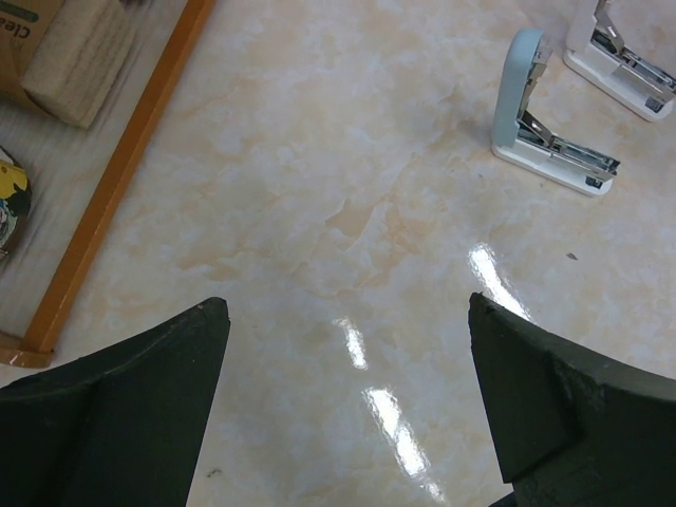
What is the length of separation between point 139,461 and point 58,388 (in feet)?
0.099

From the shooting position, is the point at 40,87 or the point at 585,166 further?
the point at 585,166

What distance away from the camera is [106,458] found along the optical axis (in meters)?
0.077

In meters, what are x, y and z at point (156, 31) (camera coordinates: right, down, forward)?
(-0.168, -0.200, 0.367)

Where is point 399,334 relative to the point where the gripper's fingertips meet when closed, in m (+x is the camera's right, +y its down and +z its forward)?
(0.044, 0.044, 0.177)

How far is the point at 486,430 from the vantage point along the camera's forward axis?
12.35 inches

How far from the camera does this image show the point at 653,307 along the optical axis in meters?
0.337

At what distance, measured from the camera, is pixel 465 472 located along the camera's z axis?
307 millimetres

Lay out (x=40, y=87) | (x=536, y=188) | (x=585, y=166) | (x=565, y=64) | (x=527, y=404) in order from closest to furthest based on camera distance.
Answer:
(x=527, y=404), (x=40, y=87), (x=585, y=166), (x=536, y=188), (x=565, y=64)

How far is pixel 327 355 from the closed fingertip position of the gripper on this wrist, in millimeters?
183

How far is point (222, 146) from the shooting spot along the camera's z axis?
1.160ft

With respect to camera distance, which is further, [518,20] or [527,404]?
[518,20]

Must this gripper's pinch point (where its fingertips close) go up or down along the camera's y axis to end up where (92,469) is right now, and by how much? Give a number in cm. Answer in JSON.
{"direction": "down", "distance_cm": 2.0}

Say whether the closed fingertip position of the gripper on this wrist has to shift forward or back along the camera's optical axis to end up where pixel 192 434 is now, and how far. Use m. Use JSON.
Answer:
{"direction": "back", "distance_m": 0.032}

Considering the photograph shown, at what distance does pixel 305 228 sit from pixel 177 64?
174 millimetres

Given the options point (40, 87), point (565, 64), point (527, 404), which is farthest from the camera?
point (565, 64)

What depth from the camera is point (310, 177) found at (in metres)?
0.350

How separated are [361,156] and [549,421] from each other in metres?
0.296

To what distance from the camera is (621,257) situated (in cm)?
34.5

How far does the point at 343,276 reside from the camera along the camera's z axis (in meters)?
0.334

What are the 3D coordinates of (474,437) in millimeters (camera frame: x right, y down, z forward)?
(100, 140, 312)

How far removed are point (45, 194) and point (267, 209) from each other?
0.182 metres

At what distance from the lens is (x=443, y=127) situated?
0.364 m

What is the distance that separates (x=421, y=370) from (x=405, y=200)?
0.139 meters

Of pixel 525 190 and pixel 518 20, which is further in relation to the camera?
pixel 518 20

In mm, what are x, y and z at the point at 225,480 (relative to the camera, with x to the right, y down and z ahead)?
(-87, 166, 301)

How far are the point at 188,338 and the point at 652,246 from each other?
38.6cm
